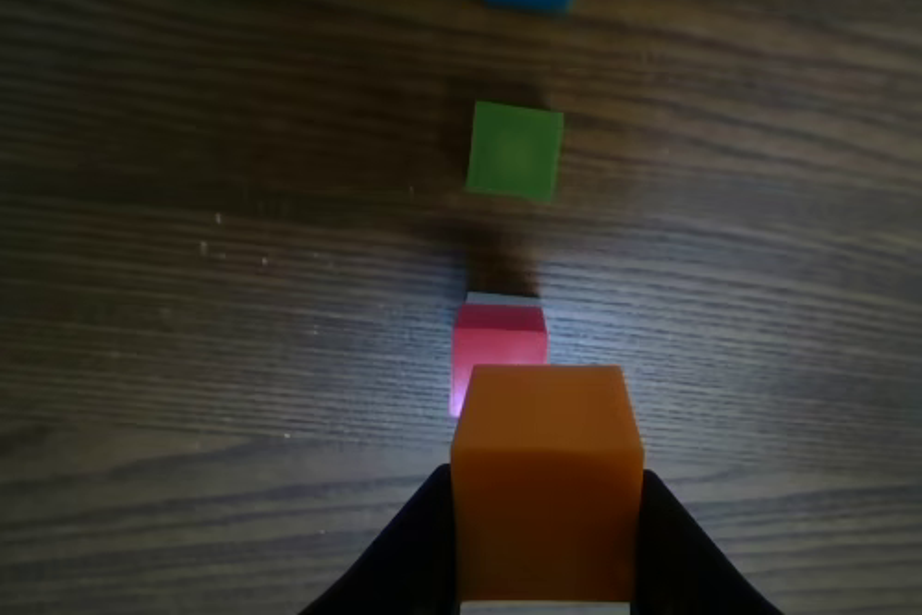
<question>If the orange cube @ (545, 473) had to go to where the red cube @ (497, 340) is, what would the move be in the camera's left/right, up/down and forward/back directions? Roughly is fine.</question>
<answer>Left: 0.01 m; up: 0.01 m; forward: 0.08 m.</answer>
<question>with the green cube @ (512, 146) as reference, is the red cube @ (497, 340) up or down in the image
a: up b: down</question>
<answer>b</answer>
<question>Does the green cube @ (512, 146) measure less than 0.01 m in width?
a: No b: Yes</question>
<answer>a</answer>
<question>Against the green cube @ (512, 146), is the orange cube @ (545, 473) nearer to or farther from the camera? Pick closer or farther.
a: closer b: farther</question>
<answer>a</answer>
